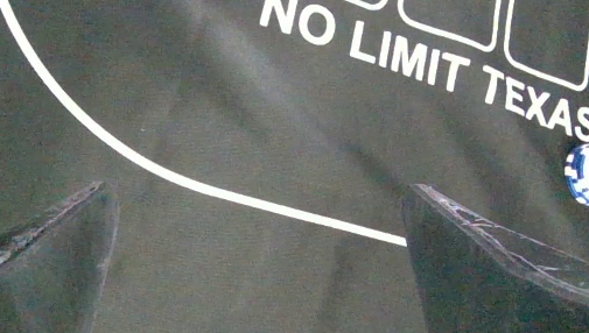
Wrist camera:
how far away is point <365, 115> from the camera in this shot 0.280 m
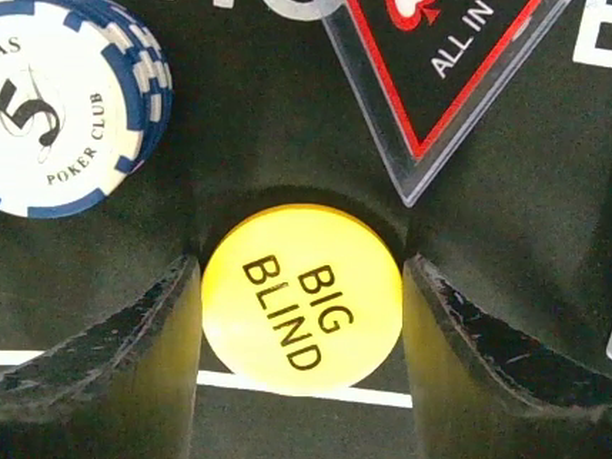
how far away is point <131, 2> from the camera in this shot 0.132 m
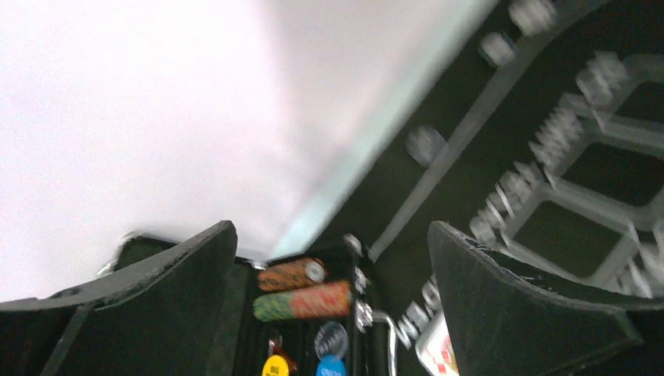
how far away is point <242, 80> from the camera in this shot 0.471 m
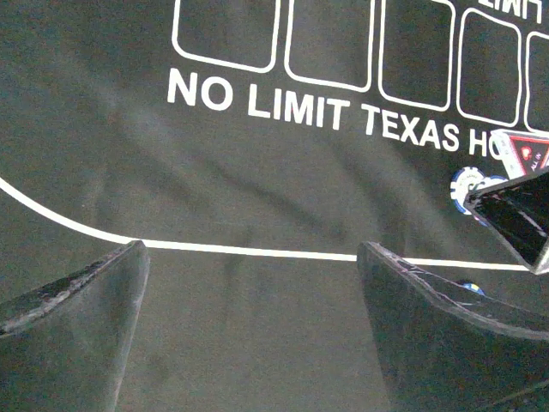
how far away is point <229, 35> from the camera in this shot 0.249 m
